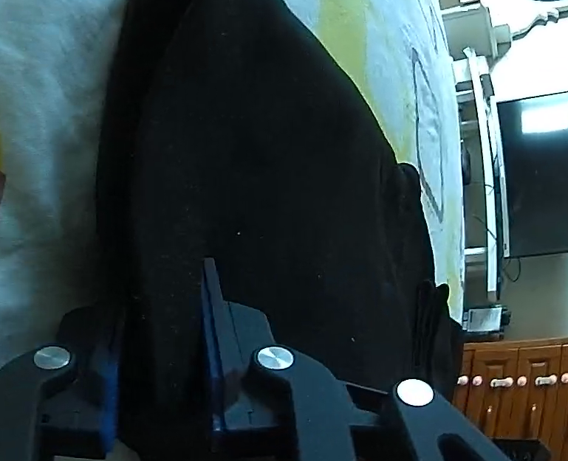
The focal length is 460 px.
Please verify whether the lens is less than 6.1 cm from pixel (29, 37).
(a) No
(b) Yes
a
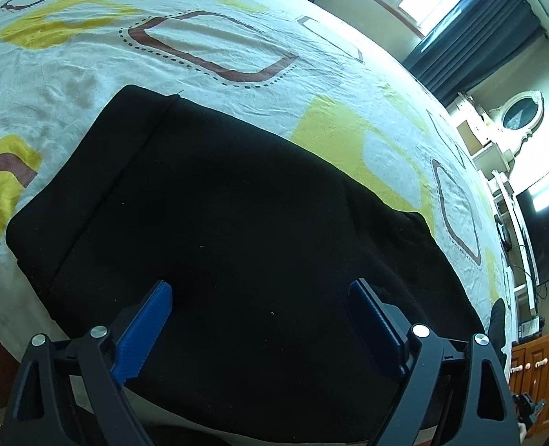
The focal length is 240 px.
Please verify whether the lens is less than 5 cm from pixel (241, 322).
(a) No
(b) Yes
a
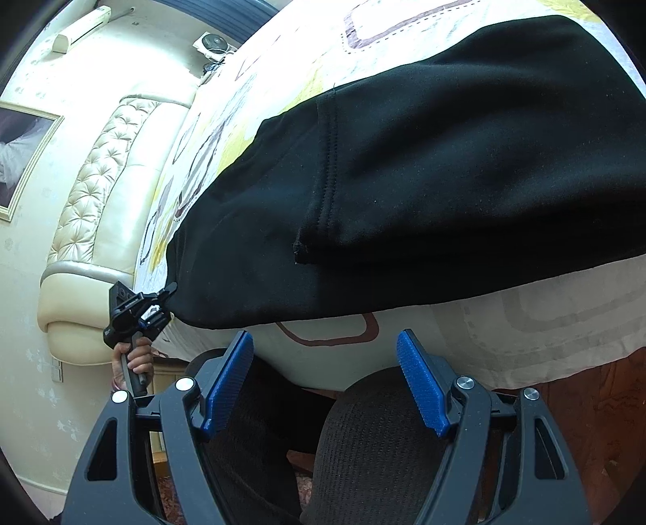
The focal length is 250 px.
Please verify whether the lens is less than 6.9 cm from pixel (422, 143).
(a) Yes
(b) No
b
